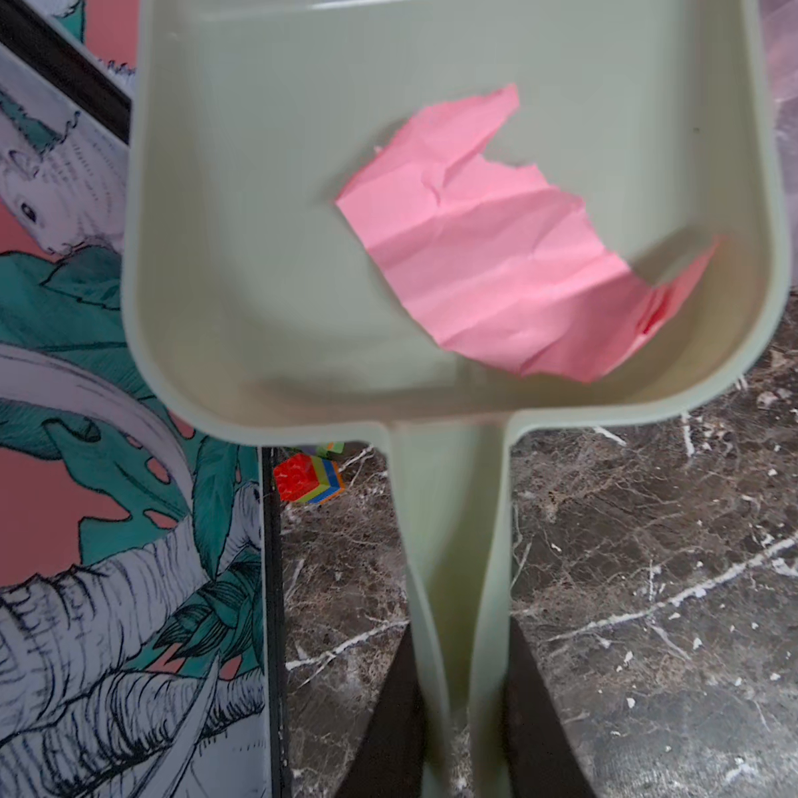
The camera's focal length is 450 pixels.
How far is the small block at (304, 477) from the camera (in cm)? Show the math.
Real size ≈ 7.1 cm
Opposite edges: (275, 476), (343, 480)
Apparent size = sqrt((343 - 275)^2 + (480 - 476)^2) = 68 px
Distance from the camera = focal length * real size / apparent size = 450 * 7.1 / 68 = 47.0 cm
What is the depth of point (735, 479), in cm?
38.4
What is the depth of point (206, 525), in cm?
47.3
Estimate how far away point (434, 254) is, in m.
0.106
